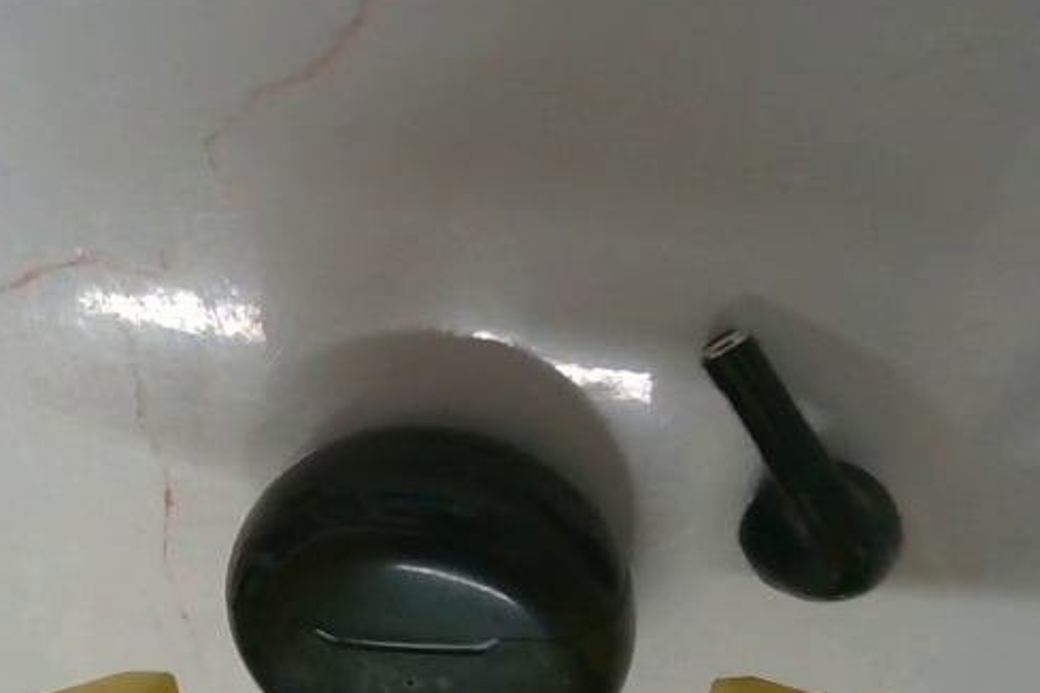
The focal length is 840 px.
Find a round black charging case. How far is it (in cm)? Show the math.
Location: (432, 611)
Edge pixels: (230, 602), (630, 602)
Apparent span = 630 - 230 = 400 px
True span ≈ 4.7 cm
Depth = focal length × true span / apparent span = 840 × 4.7 / 400 = 9.9 cm
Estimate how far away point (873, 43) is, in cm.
7.1
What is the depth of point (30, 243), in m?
0.10
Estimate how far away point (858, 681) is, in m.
0.11
